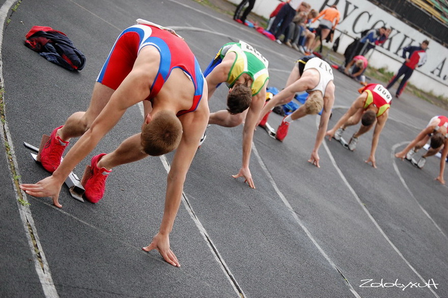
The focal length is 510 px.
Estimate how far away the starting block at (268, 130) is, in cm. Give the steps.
Opposite edges: (263, 126), (274, 137)
True span ≈ 32.4 cm
Span in the image = √((274 - 263)² + (137 - 126)²) = 16 px
Depth = focal length · true span / span in the image = 510 · 32.4 / 16 = 1032.8 cm
